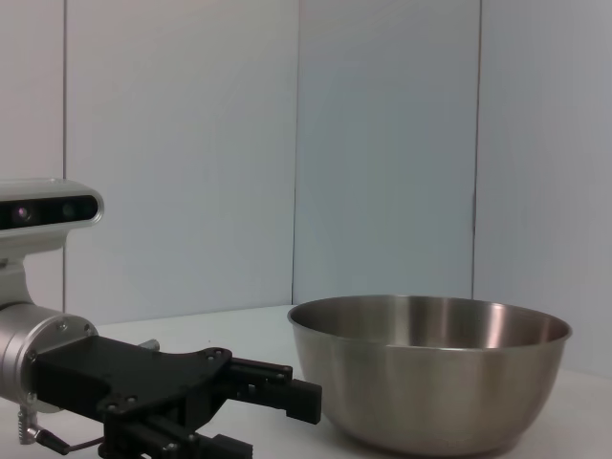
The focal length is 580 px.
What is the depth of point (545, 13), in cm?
69.0
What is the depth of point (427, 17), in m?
0.829
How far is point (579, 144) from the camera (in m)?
0.659
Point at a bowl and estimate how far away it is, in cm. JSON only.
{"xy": [430, 374], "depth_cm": 37.7}
